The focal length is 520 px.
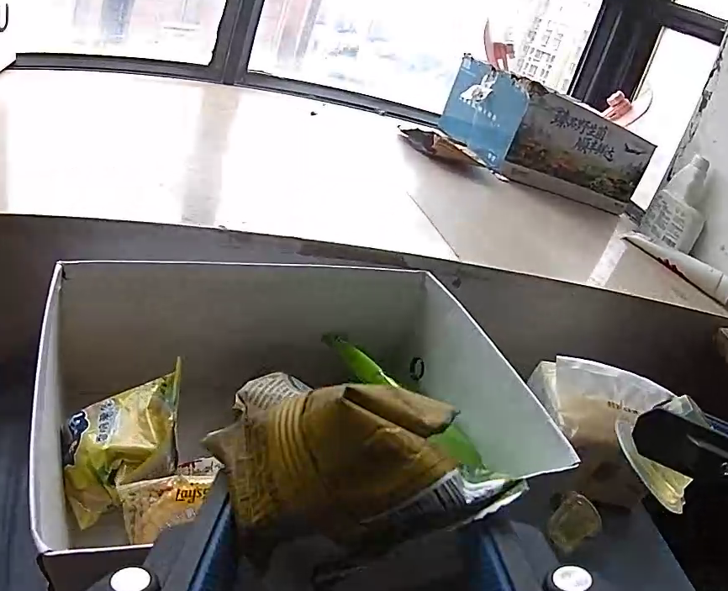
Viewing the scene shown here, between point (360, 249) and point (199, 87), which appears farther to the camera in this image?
point (199, 87)

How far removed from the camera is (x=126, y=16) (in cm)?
71.7

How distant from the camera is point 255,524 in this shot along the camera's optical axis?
94mm

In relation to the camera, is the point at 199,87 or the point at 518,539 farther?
the point at 199,87

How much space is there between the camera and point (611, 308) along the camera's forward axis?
0.535 m

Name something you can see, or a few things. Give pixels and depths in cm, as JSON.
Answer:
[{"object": "crumpled brown-gold snack bag", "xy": [337, 463], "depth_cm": 9.6}, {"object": "white open box", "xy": [236, 320], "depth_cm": 37.0}, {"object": "small jelly cup", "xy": [574, 519], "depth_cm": 36.3}, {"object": "yellow packet", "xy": [123, 438], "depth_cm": 25.7}]

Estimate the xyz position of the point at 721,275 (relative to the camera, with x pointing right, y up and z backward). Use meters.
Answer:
(0.553, 0.045, -0.662)

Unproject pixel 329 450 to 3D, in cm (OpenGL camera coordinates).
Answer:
(-0.7, -3.0, -9.7)

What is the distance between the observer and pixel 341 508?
93 millimetres

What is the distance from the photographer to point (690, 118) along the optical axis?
2.509ft

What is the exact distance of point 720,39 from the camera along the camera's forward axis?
713 mm

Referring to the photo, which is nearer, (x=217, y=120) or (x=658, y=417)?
(x=658, y=417)

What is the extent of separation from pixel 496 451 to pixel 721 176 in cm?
69.8

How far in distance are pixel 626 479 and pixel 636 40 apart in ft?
3.027

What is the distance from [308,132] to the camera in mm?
651

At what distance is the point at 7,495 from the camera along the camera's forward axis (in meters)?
0.262

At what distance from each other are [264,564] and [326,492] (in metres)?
0.023

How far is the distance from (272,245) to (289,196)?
0.085 metres
